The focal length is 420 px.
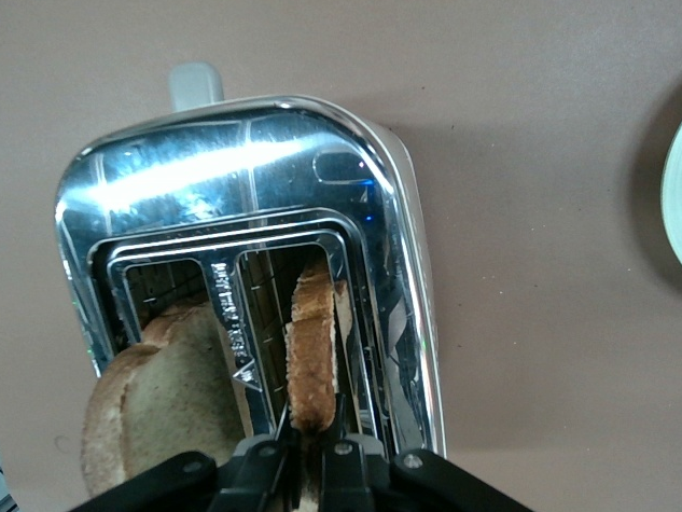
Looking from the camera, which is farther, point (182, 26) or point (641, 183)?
point (182, 26)

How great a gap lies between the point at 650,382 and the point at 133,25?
1.636ft

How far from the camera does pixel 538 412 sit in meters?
0.352

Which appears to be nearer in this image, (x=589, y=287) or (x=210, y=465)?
(x=210, y=465)

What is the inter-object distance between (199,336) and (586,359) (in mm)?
306

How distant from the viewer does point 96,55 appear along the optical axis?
33.9 cm

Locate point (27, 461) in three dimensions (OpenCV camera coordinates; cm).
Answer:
(-35.9, 23.6, 47.4)

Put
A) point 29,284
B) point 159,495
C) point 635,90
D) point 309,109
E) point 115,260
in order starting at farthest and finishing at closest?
1. point 29,284
2. point 635,90
3. point 115,260
4. point 309,109
5. point 159,495

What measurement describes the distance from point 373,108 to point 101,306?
0.745ft

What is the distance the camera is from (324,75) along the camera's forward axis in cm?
31.3

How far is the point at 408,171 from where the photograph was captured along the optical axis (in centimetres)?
28.0

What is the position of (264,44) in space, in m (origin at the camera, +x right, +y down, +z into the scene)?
(-0.058, -0.159, 0.314)

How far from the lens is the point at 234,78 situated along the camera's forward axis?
0.324 metres

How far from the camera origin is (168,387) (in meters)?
0.167

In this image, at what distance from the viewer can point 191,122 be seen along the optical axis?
0.513 feet

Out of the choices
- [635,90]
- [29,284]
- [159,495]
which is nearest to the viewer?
[159,495]

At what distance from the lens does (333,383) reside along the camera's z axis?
13.4 cm

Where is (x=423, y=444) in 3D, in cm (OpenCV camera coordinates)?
(3.5, 7.9, 17.3)

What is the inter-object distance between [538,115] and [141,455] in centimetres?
31.0

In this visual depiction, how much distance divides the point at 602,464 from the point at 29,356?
56.2 cm

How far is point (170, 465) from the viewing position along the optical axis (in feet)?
0.357

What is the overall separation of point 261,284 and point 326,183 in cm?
5.3

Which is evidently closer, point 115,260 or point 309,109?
point 309,109
